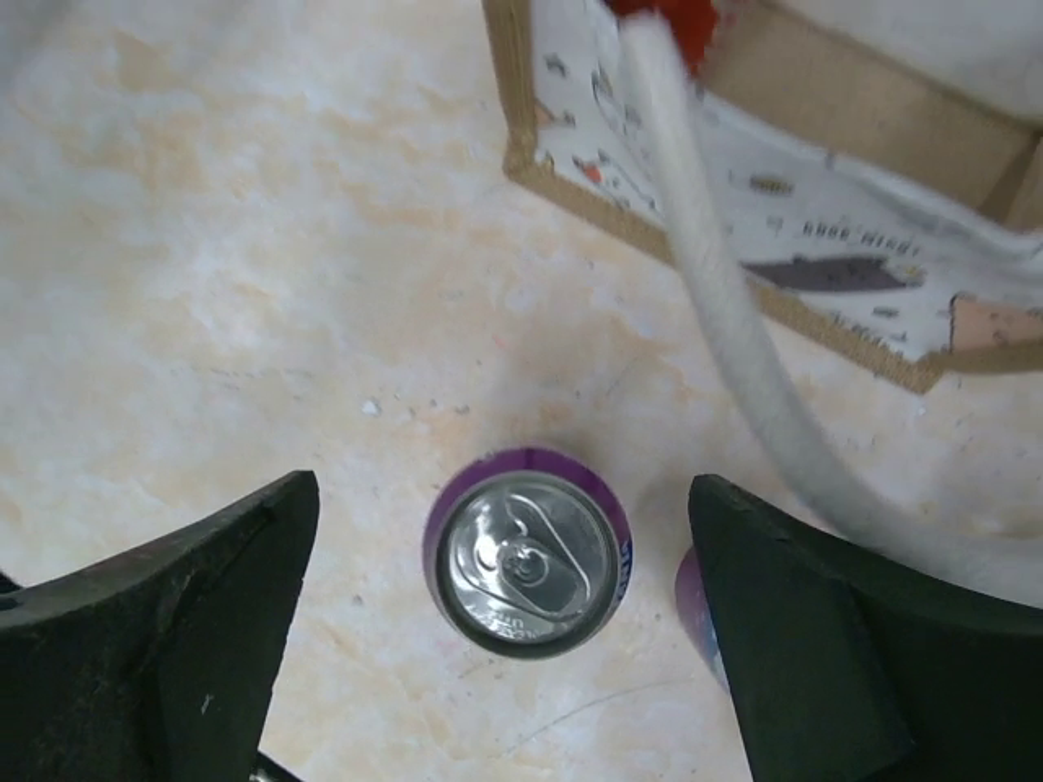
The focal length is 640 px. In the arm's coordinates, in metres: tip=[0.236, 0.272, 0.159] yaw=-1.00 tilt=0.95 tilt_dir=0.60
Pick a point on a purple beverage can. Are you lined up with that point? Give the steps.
Purple beverage can: pixel (527, 536)
Spot straight below the gripper: (511, 475)
Offset right in the image ≈ 0.004 m
Offset up in the image ≈ -0.018 m
Image right, in the arm's axes = (cos(yaw), sin(yaw)) = (cos(-1.00), sin(-1.00)) = (0.540, -0.841)
Image up, in the arm's axes = (-sin(yaw), cos(yaw)) = (0.841, 0.540)
Move = offset right · image right + offset up · image up = 0.004 · (0.540, -0.841) + (-0.018) · (0.841, 0.540) = (-0.013, -0.013) m
New position = tip + move = (0.236, 0.272) + (-0.013, -0.013) = (0.223, 0.259) m
Length of the move = √((-0.013)² + (-0.013)²) = 0.018 m
Lined up (within 0.02 m)? 0.018 < 0.02, so yes
